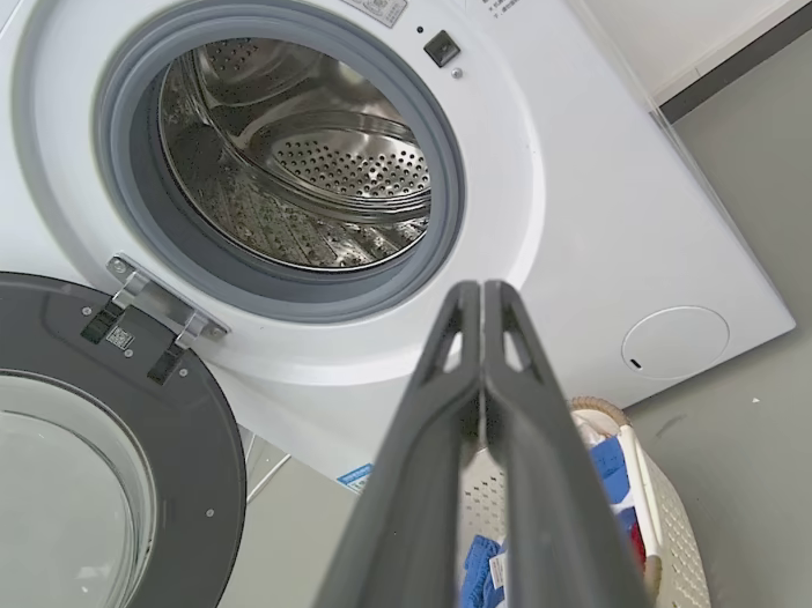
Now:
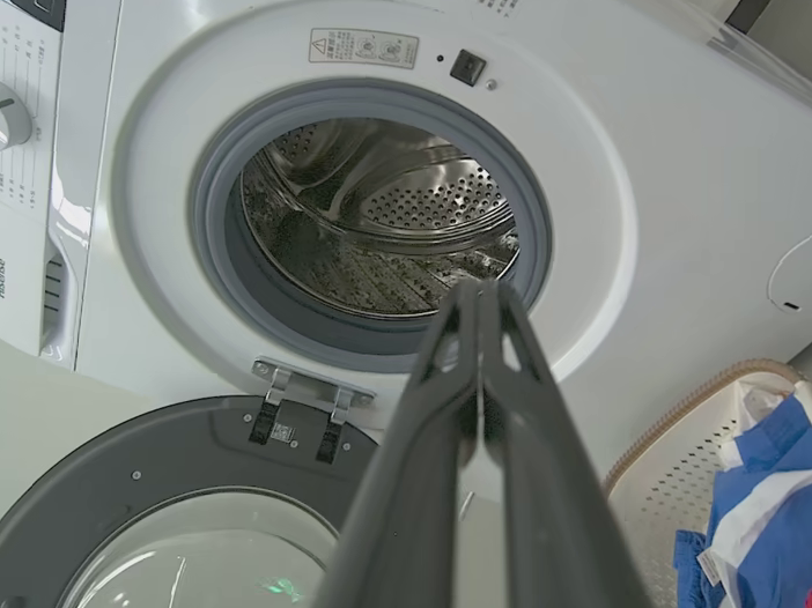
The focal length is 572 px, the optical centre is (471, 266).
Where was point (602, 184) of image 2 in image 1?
[520, 201]
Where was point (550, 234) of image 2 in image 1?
[455, 234]
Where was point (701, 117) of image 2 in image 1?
[623, 174]
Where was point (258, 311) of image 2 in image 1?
[138, 206]
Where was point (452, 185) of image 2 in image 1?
[371, 158]
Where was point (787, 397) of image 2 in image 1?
[609, 438]
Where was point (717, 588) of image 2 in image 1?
[498, 592]
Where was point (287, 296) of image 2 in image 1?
[174, 202]
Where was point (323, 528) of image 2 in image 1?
[131, 447]
